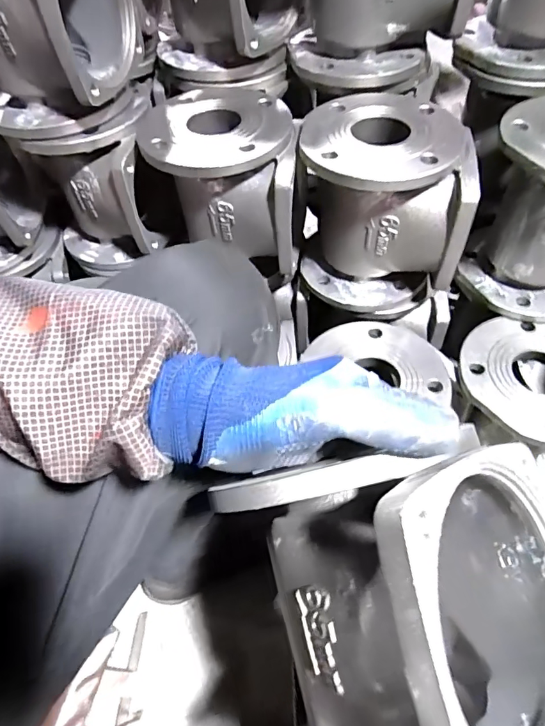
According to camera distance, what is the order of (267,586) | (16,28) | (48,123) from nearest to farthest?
(16,28)
(48,123)
(267,586)

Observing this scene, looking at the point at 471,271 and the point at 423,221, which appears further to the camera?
the point at 471,271

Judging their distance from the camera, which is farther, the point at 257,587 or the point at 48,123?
the point at 257,587

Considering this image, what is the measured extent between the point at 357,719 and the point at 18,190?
0.788 metres

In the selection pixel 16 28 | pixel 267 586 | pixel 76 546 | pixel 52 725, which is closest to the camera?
pixel 76 546

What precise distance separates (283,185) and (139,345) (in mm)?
336

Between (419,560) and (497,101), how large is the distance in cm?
61.0

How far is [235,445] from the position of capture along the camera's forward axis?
0.229 meters

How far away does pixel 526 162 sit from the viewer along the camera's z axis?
0.468 meters

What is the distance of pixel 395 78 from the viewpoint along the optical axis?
0.561m

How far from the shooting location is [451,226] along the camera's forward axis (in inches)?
19.67

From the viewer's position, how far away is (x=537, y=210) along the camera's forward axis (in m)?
0.513

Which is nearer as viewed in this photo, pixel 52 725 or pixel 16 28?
pixel 52 725

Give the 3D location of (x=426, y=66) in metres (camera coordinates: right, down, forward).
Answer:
(0.196, -0.377, 0.589)

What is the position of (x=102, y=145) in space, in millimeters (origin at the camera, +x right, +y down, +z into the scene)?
(-202, -259, 552)

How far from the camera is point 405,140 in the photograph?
1.623 feet

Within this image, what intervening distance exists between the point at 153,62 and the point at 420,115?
399 millimetres

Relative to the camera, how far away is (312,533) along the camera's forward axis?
0.266 m

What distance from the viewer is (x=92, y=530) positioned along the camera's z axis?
0.934ft

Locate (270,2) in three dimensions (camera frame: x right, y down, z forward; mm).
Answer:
(-2, -476, 611)

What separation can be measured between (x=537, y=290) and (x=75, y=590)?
0.604m

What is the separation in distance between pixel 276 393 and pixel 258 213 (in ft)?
1.286

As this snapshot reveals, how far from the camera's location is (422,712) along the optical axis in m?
0.182
